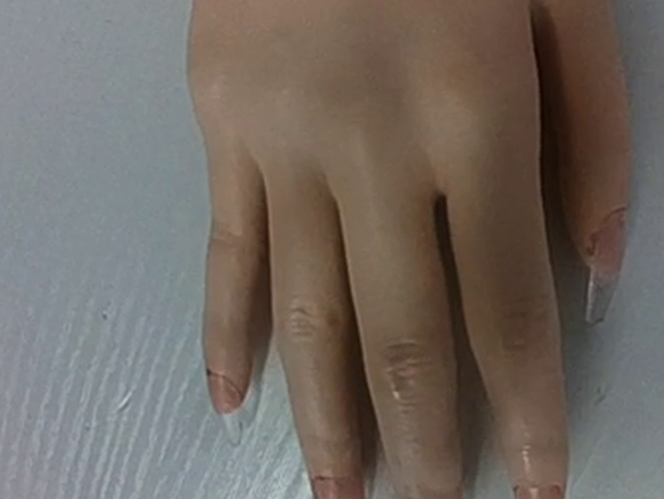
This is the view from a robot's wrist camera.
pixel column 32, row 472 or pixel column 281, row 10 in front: pixel column 281, row 10
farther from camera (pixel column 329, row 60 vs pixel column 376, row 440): pixel column 376, row 440
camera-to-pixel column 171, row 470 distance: 15.8 cm
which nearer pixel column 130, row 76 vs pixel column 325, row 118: pixel column 325, row 118
